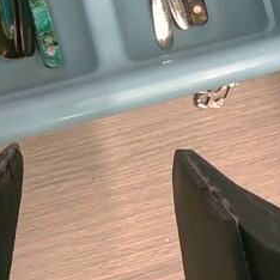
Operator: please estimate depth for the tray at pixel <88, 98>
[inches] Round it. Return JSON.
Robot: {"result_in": 10}
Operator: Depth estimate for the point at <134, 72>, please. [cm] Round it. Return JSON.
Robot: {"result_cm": 27}
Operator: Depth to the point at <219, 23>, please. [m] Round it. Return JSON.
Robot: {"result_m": 0.35}
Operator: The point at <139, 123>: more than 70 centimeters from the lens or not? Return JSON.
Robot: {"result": false}
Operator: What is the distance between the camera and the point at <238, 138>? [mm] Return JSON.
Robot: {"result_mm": 371}
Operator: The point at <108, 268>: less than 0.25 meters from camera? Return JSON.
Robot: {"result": false}
